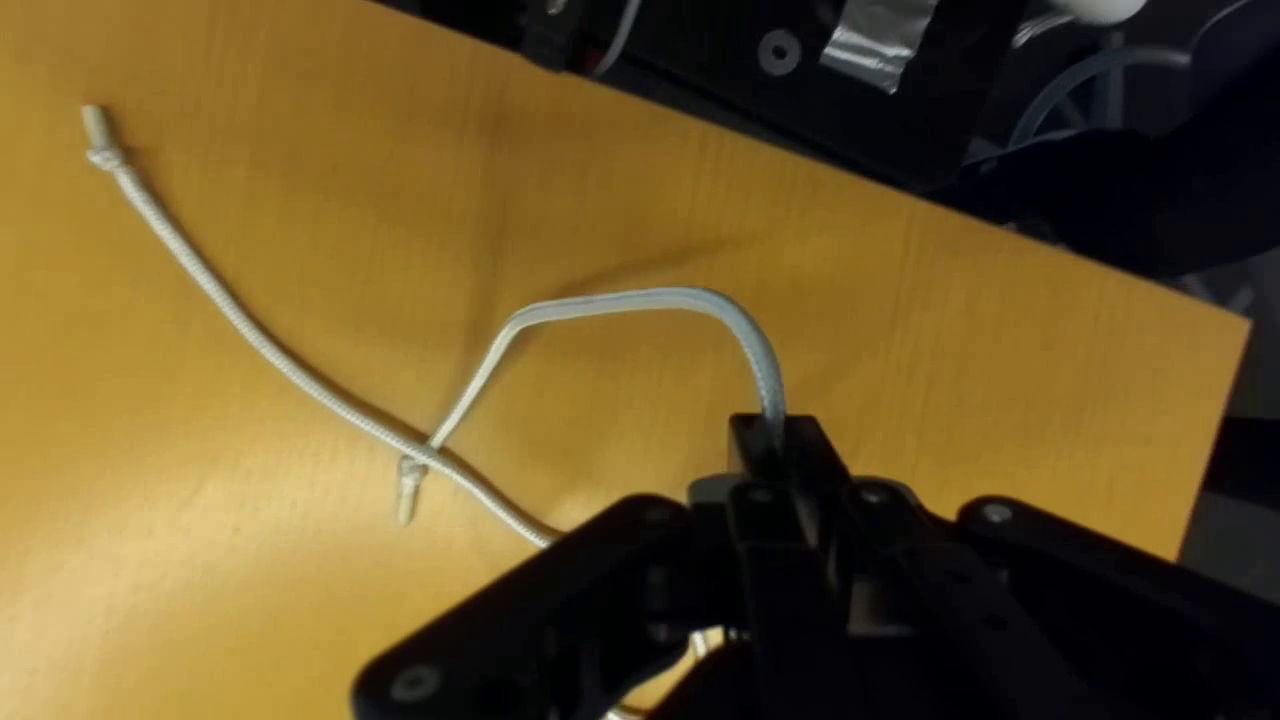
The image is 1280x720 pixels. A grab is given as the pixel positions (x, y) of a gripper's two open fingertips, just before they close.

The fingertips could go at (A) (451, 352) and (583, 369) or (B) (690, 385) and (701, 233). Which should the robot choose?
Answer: B

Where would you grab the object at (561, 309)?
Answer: [[656, 342], [677, 260]]

